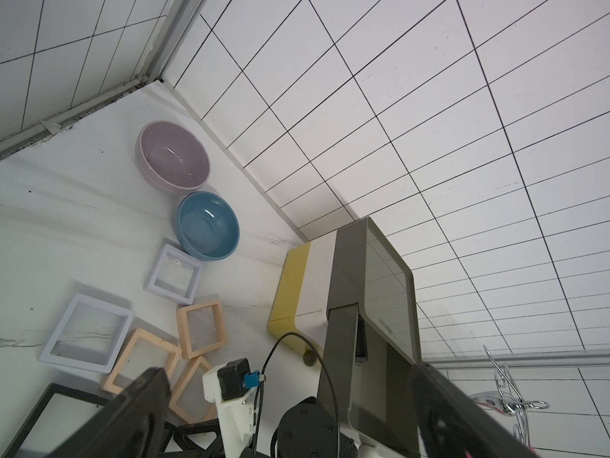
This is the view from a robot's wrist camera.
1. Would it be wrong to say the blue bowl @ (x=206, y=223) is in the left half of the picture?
No.
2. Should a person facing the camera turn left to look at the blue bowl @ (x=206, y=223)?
No.
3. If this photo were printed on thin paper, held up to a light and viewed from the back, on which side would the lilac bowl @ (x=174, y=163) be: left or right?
Right.
